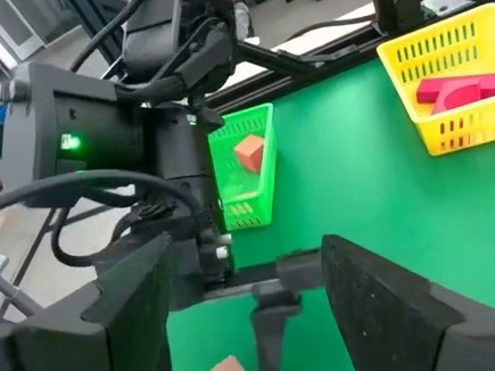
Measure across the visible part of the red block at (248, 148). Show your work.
Real size ≈ 4.1 cm
Edges: (247, 169), (250, 134)
Size in pixels = √((250 - 247)² + (169 - 134)²) = 35 px
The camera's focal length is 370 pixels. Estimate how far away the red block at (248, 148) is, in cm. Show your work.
Depth = focal length × real size / size in pixels = 370 × 4.1 / 35 = 43.3 cm
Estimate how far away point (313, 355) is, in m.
0.272
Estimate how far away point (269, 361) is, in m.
0.230
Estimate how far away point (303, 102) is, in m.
0.491
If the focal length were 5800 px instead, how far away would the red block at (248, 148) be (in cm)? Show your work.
Depth = focal length × real size / size in pixels = 5800 × 4.1 / 35 = 679.4 cm
